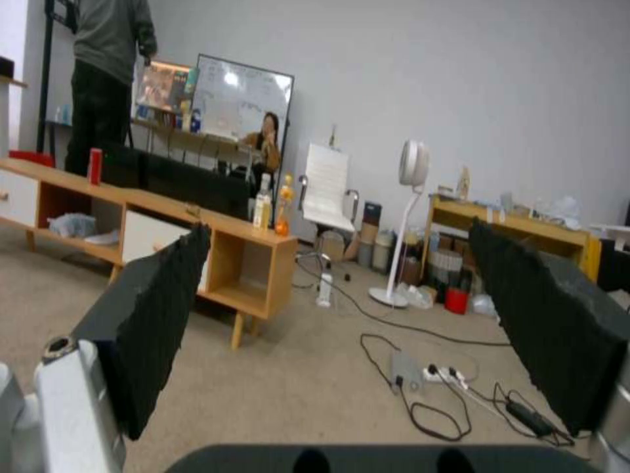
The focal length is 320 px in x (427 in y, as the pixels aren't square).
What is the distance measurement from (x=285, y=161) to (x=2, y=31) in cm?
297.8

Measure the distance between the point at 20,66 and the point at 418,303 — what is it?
12.968 ft

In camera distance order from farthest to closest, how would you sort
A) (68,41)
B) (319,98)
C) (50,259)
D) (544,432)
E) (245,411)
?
(319,98) > (68,41) > (50,259) > (544,432) > (245,411)

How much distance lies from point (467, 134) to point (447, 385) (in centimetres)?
316.2

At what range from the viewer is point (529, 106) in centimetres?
385.1

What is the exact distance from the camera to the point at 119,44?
2195 mm

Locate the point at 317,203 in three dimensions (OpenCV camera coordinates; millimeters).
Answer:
(4, -243, 3054)

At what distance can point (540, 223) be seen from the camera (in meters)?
3.08

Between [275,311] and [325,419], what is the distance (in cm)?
43.3

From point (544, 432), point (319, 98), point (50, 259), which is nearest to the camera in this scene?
point (544, 432)

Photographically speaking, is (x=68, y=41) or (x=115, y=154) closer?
(x=115, y=154)

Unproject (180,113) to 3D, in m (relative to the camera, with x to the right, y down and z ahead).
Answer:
(-1.211, -0.828, 2.832)

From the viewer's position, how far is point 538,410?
1516 millimetres

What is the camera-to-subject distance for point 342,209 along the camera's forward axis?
124.99 inches

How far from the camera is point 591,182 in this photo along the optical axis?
3762mm

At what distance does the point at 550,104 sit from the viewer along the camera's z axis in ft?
12.50

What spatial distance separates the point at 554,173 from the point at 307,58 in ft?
10.73

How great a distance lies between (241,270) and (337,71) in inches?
128.82

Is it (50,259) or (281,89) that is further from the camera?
(281,89)

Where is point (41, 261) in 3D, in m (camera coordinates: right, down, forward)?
(-1.466, 0.092, 1.688)

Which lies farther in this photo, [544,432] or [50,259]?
[50,259]

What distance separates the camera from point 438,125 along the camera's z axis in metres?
4.05

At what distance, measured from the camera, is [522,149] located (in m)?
3.88
